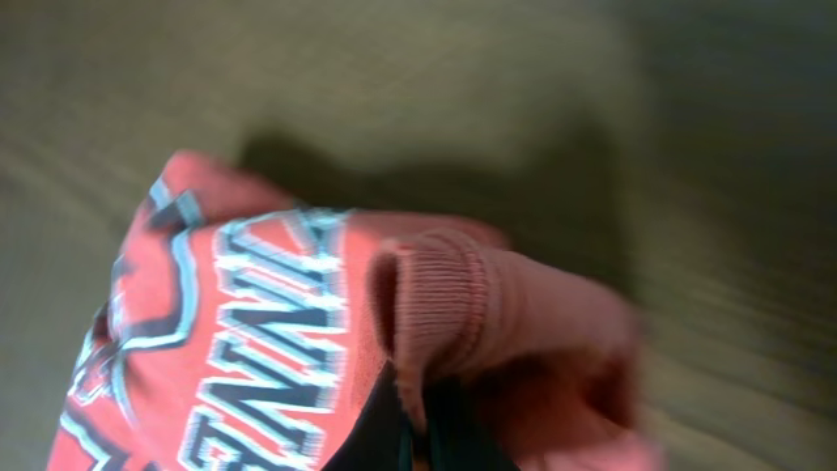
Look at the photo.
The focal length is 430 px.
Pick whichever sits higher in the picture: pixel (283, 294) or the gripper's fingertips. pixel (283, 294)
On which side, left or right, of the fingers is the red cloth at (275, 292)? left
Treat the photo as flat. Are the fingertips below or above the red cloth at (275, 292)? below
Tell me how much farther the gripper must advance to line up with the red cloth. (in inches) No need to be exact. 2 in
